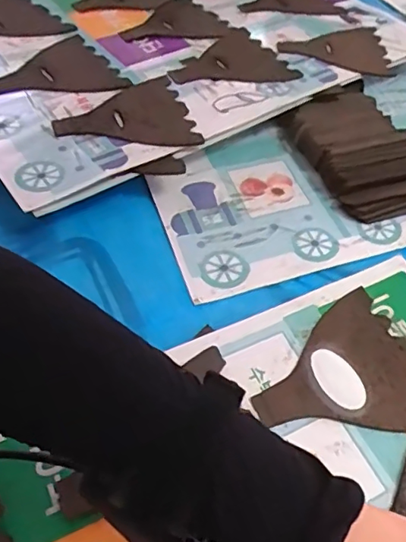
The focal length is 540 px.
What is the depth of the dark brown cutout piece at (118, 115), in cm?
51.8
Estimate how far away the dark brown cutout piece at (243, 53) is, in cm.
60.3
